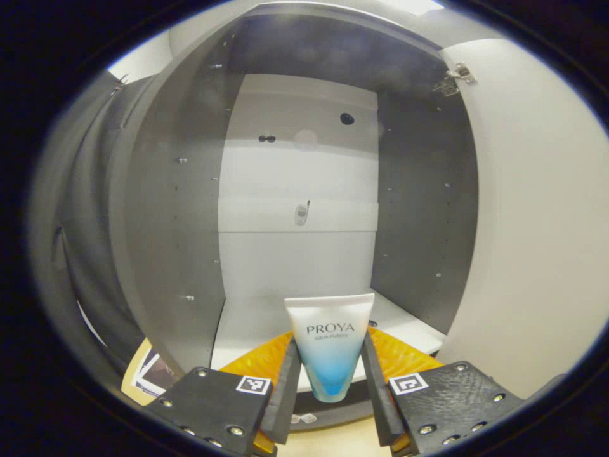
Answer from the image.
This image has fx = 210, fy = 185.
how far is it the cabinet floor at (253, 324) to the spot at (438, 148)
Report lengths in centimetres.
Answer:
42.2
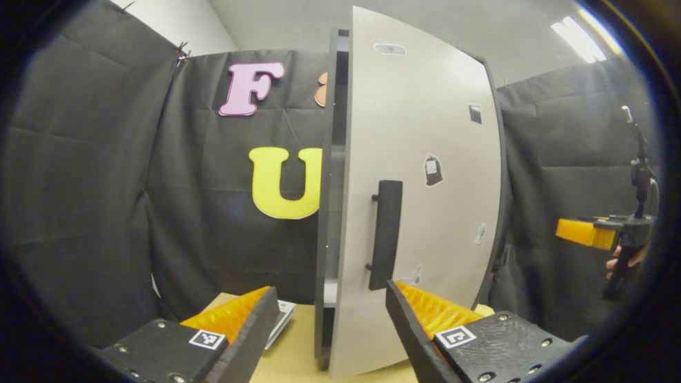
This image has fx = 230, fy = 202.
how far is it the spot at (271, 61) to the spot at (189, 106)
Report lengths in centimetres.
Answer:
52.5
